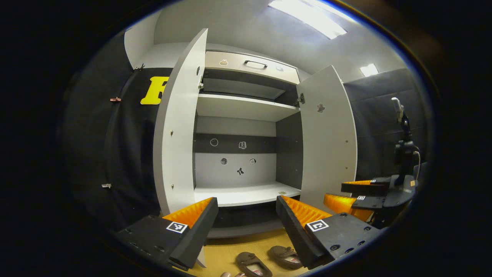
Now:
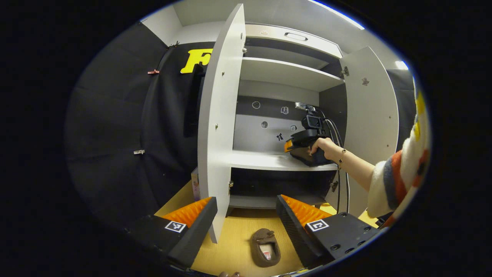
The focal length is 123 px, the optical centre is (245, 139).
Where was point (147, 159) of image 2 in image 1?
[115, 193]
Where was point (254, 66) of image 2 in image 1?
[210, 102]
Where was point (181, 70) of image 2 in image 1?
[141, 101]
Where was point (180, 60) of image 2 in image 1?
[142, 88]
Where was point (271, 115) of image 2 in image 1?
[229, 151]
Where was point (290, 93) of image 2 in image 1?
[246, 127]
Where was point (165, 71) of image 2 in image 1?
[127, 100]
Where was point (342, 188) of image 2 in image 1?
hidden
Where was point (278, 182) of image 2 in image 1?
[245, 213]
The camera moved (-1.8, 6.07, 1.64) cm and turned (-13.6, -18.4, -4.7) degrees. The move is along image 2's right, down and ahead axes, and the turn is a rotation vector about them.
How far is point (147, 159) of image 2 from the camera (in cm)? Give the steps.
Same point in image 1: (115, 193)
Lens distortion: too large to triangulate
Depth by eye ≈ 73.5 cm
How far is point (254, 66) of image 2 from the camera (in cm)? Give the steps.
Same point in image 1: (210, 102)
Lens distortion: too large to triangulate
Depth by eye ≈ 45.2 cm
